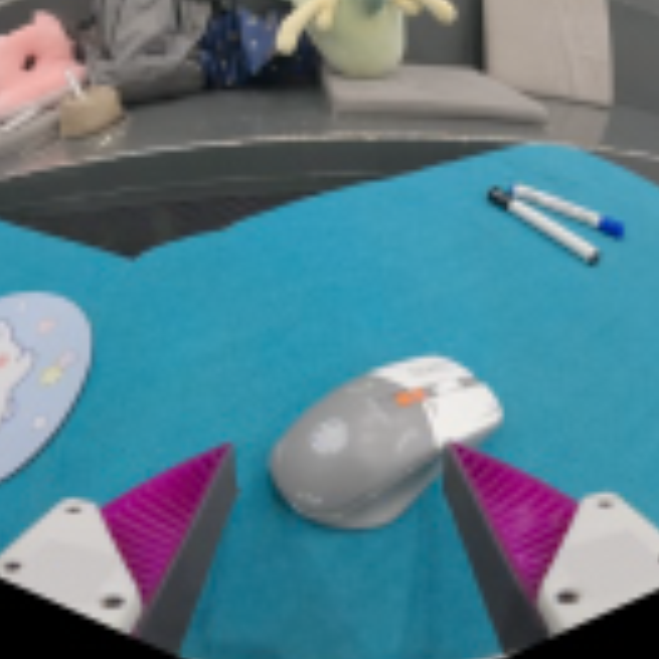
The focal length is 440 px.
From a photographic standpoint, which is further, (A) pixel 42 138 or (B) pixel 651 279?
(A) pixel 42 138

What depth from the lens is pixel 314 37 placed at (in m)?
0.802

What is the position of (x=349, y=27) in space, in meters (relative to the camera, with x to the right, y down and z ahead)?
(0.037, -0.614, 0.748)

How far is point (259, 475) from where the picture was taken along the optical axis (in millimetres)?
214

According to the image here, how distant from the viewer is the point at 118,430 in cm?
23.0

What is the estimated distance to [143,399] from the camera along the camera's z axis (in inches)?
9.78

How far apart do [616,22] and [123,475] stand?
166.9 cm

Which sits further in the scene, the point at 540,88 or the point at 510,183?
the point at 540,88

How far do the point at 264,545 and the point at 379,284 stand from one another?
21.5cm

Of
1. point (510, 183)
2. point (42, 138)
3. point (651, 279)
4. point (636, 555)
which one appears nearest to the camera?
point (636, 555)

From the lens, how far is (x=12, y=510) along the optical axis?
17.9 cm

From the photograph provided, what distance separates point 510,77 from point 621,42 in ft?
1.733

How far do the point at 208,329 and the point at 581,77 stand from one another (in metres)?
1.336

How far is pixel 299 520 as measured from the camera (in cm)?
19.6

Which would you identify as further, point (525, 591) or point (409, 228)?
point (409, 228)

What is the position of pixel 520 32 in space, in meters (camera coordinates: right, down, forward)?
(0.540, -0.823, 0.943)

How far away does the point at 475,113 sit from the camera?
2.458ft

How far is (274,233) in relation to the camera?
1.313 feet

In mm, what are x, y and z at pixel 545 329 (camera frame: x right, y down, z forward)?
(158, 3, 297)

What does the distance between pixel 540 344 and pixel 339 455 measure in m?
0.180

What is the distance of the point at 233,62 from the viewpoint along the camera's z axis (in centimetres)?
89.8

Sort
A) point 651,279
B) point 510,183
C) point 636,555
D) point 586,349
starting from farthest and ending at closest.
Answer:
point 510,183
point 651,279
point 586,349
point 636,555

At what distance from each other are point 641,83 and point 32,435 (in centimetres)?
179.0
